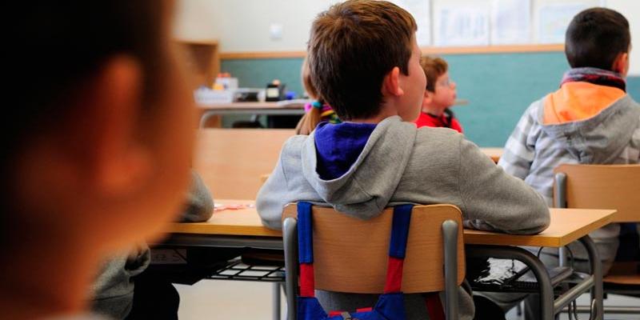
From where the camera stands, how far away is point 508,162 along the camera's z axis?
285cm

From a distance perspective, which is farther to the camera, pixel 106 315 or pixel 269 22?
pixel 269 22

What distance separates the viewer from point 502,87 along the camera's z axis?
6.70 meters

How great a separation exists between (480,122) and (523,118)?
3.95 metres

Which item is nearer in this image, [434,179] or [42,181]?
[42,181]

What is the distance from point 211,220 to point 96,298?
386mm

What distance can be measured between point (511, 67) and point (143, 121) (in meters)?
6.52

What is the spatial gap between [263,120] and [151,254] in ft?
15.8

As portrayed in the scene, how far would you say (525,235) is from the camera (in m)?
1.76

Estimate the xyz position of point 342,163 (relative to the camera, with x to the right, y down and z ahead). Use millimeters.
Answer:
(44, 7, 1737)

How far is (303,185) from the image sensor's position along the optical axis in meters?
1.84

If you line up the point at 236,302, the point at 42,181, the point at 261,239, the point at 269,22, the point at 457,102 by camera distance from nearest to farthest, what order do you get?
the point at 42,181 → the point at 261,239 → the point at 236,302 → the point at 457,102 → the point at 269,22

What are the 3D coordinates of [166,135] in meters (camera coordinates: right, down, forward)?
(-0.06, -0.01, 0.34)

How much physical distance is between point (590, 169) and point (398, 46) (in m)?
0.84

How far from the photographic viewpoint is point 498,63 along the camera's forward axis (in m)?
6.66

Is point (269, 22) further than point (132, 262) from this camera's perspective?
Yes

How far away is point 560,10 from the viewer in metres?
6.48

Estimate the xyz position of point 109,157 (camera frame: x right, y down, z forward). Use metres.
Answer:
(-0.08, 0.00, 0.32)

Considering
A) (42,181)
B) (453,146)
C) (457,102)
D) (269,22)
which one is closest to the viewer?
(42,181)

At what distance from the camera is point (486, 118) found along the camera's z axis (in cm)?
676

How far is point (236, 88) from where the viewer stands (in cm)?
673

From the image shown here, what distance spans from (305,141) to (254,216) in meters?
0.42

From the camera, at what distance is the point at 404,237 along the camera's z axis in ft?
5.41
